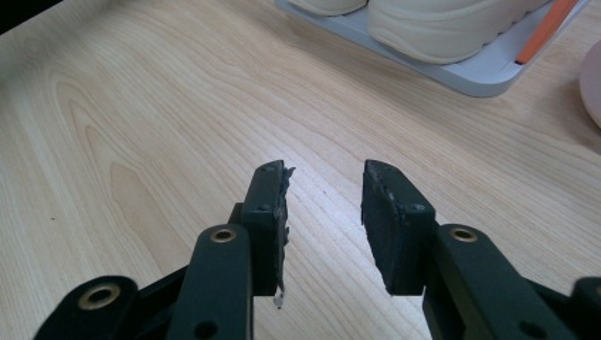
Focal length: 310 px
Depth estimate for the spot at <50, 23>, please.
around 38.0 cm
60 cm: is the spot at <84, 84> farther than that from the camera? (Y/N)
N
What depth does the camera see the spot at <271, 251> at?
around 7.7 cm
Is the spot at <77, 75> farther from the camera than the spot at <101, 241>? (Y/N)
Y
